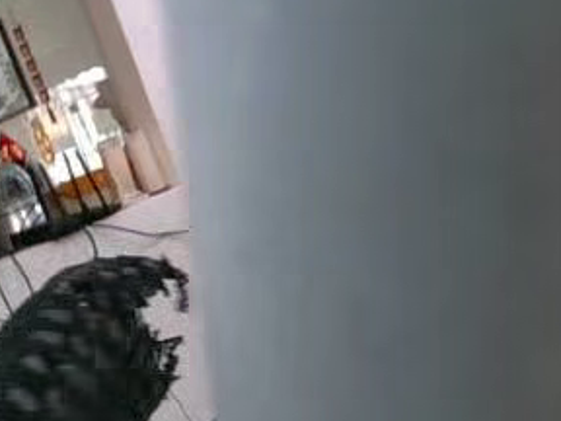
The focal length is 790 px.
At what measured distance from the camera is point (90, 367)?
7.5 cm

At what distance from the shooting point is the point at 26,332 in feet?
0.254

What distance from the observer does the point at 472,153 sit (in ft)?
0.131

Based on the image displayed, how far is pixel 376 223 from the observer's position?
43 mm

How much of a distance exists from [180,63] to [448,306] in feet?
0.073

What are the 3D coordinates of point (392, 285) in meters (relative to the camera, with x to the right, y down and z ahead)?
(0.006, 0.004, 0.044)

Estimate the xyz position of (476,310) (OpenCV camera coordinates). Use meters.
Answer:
(0.011, 0.006, 0.043)

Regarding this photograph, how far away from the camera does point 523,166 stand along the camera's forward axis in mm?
40

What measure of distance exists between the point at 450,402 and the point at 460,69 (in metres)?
0.019

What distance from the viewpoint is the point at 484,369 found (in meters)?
0.044

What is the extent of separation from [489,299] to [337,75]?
0.048ft

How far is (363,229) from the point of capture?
44mm

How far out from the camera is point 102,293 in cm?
8.2

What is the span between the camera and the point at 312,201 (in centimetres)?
4.5

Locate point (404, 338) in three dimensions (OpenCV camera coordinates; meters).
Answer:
(0.007, 0.007, 0.044)
